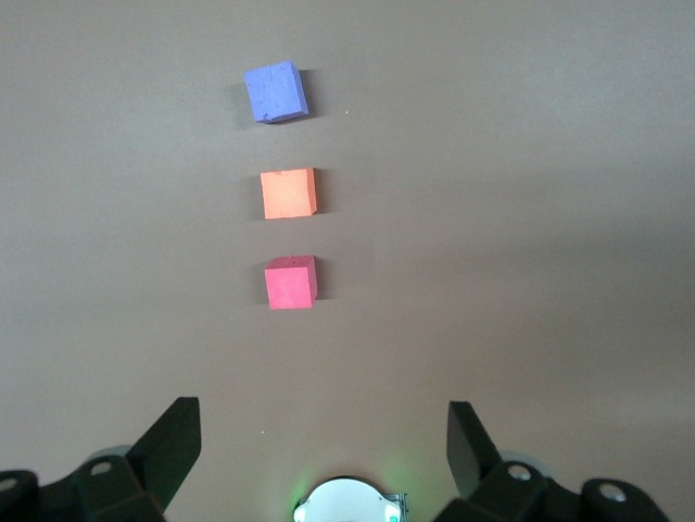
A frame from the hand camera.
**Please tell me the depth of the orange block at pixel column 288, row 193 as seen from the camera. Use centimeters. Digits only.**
54.1

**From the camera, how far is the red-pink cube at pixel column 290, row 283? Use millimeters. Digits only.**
578

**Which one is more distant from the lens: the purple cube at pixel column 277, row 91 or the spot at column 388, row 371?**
spot at column 388, row 371

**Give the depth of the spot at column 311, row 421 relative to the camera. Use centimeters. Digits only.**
70.3

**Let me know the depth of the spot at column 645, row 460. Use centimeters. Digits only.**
68.9

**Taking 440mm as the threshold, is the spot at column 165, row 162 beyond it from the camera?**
Yep.

